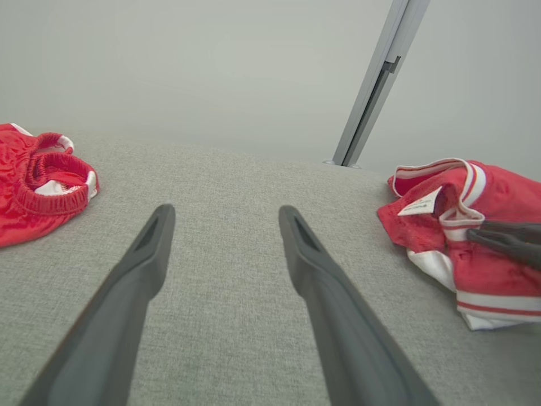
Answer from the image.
(1) What's the distance to pixel (448, 175) from the camera position?
Solution: around 25.1 cm
(2) Range to pixel (200, 73)?
Solution: around 59.7 cm
(3) From this vantage point, how far off is pixel (379, 301)?
Solution: around 21.9 cm
(4) camera to pixel (108, 221) distance pls
Solution: around 22.0 cm
(5) How far is pixel (493, 362) from me, looking through this camera?
Solution: around 20.1 cm
(6) distance from pixel (493, 362) to pixel (448, 175)?
Solution: around 14.2 cm
(7) How far from the camera would you say pixel (161, 47) is?
Solution: around 56.0 cm
(8) Depth to pixel (140, 78), please.
Solution: around 59.3 cm
